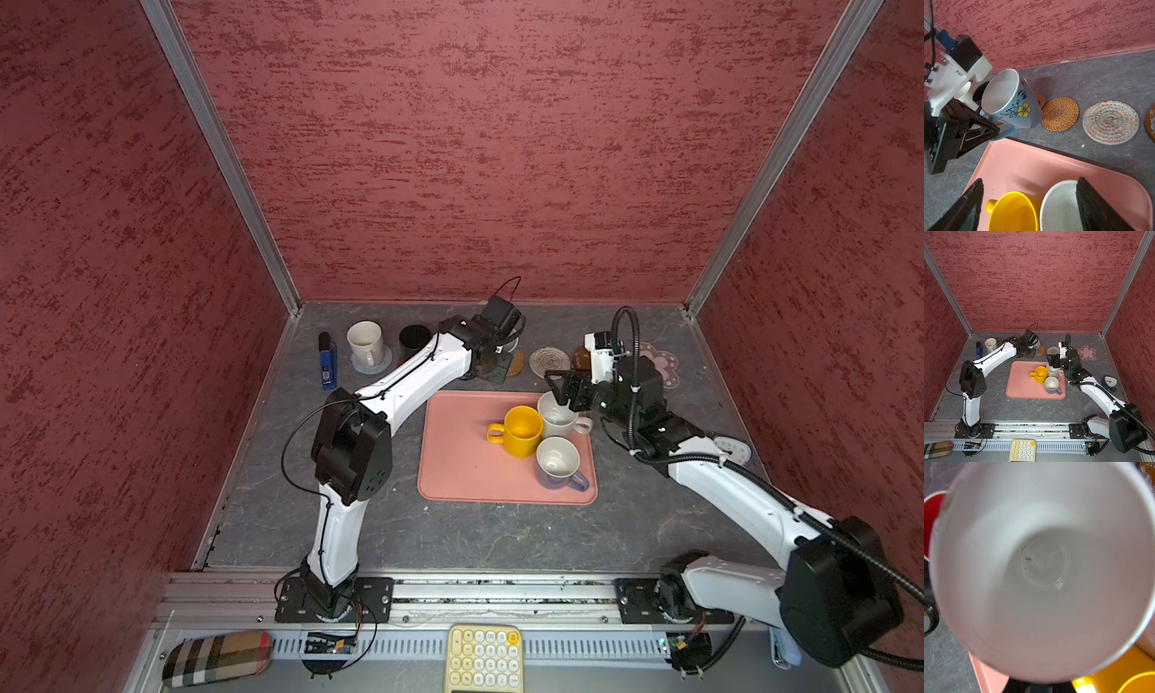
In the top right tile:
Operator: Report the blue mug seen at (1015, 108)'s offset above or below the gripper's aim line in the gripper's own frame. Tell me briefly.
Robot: 0.5 cm up in the wrist view.
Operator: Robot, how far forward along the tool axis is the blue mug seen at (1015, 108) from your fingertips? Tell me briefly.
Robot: 11.6 cm ahead.
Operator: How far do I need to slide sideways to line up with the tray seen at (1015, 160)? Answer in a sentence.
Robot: That's 3.0 cm left.
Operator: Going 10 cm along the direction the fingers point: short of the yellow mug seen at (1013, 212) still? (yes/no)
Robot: No.
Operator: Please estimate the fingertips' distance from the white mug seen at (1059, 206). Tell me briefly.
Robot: My estimate: 17.3 cm.
